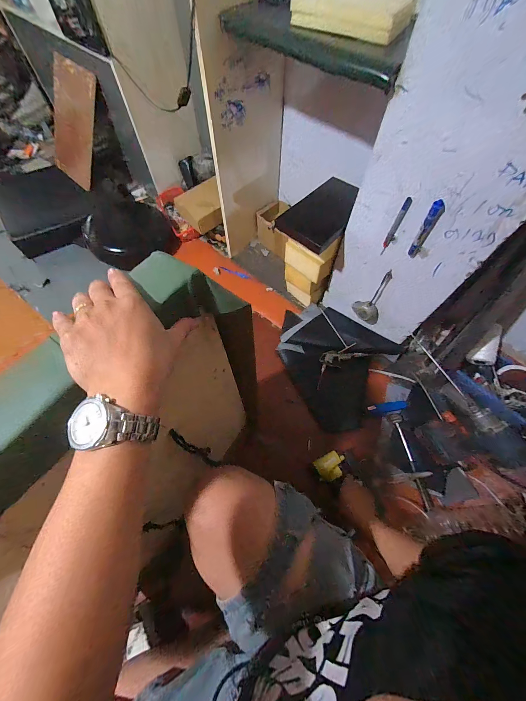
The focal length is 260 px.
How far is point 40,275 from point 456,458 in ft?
5.236

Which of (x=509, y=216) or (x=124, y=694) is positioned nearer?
(x=124, y=694)

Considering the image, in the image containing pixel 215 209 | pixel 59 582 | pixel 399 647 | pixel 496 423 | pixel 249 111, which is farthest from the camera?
pixel 215 209

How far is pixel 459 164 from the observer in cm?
47.3

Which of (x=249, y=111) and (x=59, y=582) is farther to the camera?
(x=249, y=111)

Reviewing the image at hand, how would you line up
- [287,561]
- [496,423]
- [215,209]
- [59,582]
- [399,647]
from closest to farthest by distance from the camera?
[59,582] < [399,647] < [287,561] < [496,423] < [215,209]

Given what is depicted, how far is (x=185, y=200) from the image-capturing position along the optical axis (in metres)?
1.064

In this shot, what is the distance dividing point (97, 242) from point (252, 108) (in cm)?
74.2

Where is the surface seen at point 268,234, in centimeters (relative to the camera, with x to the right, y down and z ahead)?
(2.1, -47.9, 107.8)

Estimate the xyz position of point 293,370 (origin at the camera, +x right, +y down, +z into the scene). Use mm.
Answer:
(105, 67, 892)

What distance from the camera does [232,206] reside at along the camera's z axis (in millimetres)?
955

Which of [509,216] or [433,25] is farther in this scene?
[509,216]

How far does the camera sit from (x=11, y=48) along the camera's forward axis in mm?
1240

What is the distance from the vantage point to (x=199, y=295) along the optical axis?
33.8 cm

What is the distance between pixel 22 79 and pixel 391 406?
2.262 metres

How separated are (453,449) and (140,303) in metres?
0.875

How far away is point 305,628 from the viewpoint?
1.065ft

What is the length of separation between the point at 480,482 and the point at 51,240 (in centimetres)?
174.9

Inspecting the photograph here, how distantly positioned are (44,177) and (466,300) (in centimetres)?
191.8

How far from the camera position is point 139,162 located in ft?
3.900

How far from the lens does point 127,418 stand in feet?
0.709

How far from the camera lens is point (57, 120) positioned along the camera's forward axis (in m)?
1.053

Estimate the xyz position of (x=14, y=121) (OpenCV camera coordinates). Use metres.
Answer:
(-1.274, -1.174, 1.344)
